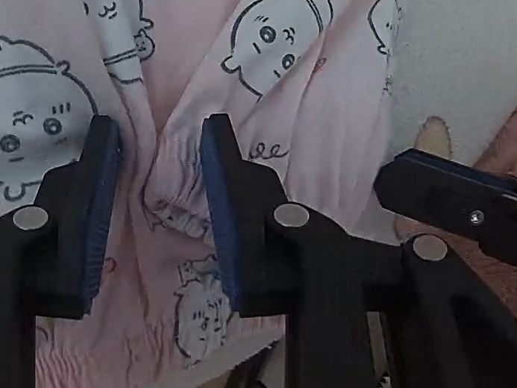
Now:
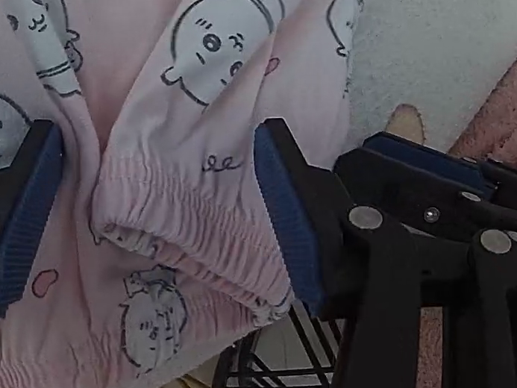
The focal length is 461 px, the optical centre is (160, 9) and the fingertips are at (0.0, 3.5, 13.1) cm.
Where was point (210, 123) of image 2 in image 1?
[262, 112]
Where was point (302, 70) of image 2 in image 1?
[347, 69]
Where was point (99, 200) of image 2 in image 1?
[153, 179]
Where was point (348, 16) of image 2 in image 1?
[388, 18]
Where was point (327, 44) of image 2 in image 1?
[369, 44]
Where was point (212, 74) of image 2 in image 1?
[266, 65]
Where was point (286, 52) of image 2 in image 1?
[333, 52]
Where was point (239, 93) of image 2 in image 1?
[289, 86]
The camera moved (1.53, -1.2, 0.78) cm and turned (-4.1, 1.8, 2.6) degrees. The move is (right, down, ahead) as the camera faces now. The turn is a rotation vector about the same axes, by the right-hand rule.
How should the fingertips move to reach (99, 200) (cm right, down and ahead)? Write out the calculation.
Same point in image 1: (153, 179)
Lens distortion: noticeable, but triangulation still works here
With the camera's turn undone = (153, 179) rotated by (4.1, -1.8, -2.6) degrees = (146, 143)
Disparity in y = 143 - 200 = -57 px
Pixels from centre = 143 - 9 = 134 px
Depth = (focal length * move down - pixels from centre * move ahead) / disparity = (461 * (-1.2) - 134 * 0.78) / (-57) = (-553.2 - 104.52) / (-57) = -657.72 / (-57) = 11.5 cm
Right of the camera ~ -1.6 cm
Down from the camera ~ 5.1 cm
From the fingertips = (right, down, depth) - fingertips = (-1.6, 5.1, 11.5) - (0.0, 3.5, 13.1) = (-1.6, 1.6, -1.6) cm
Is that point where the fingertips would close? maybe
